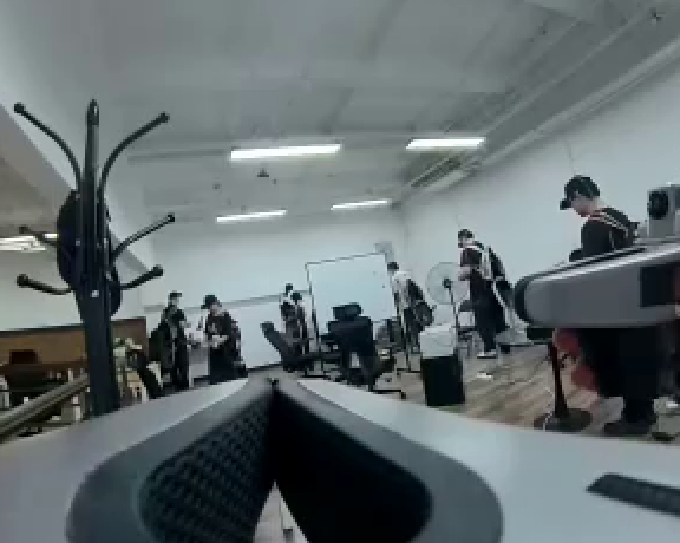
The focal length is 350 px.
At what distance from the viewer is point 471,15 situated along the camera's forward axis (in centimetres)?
291.5

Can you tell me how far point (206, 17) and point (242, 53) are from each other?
0.551 m

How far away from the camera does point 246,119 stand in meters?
3.780

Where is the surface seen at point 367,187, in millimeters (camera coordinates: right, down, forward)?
(484, -1409, 5971)

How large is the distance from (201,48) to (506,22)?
10.263 ft

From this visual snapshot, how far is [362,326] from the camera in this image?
359.3 cm

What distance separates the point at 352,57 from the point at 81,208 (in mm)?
3429

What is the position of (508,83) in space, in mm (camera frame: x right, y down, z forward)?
(2358, -2399, 4254)

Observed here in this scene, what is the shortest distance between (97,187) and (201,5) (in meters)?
2.464

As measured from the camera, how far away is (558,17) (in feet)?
10.287

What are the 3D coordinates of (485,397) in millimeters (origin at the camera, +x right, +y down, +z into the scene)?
(1397, 1222, 3396)

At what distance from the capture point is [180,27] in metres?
2.212

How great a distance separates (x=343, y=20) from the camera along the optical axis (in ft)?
8.712

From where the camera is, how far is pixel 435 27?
117.93 inches

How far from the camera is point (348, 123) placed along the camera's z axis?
4466 mm

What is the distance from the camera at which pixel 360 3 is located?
98.32 inches
